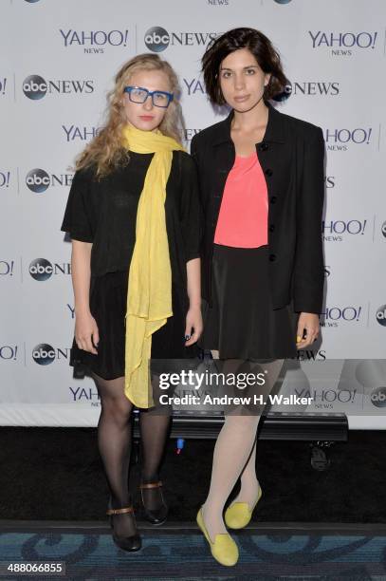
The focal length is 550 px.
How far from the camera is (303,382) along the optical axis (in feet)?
11.6

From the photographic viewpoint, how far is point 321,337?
3432 millimetres

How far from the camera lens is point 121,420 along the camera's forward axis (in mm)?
2252

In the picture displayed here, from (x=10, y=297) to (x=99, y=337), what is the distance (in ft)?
4.77

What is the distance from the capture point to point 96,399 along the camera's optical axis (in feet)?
11.7

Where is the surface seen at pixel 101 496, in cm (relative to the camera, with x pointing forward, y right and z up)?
(272, -45, -101)

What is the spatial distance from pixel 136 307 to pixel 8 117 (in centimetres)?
173

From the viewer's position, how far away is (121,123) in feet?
6.92

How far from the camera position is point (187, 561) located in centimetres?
224

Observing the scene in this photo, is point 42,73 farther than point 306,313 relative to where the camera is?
Yes

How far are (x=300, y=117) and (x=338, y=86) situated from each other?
258mm

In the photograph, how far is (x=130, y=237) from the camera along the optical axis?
2082 millimetres

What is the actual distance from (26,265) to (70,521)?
60.8 inches

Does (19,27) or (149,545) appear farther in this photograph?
(19,27)

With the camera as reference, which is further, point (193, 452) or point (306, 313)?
point (193, 452)

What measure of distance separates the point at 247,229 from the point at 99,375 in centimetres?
81

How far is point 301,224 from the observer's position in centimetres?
204

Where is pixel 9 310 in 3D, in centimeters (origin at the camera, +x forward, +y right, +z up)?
(341, -113, -13)

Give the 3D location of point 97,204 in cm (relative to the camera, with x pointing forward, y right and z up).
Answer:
(206, -36, 32)

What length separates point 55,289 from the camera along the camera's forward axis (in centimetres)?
341

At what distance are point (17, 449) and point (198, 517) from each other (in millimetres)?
1323
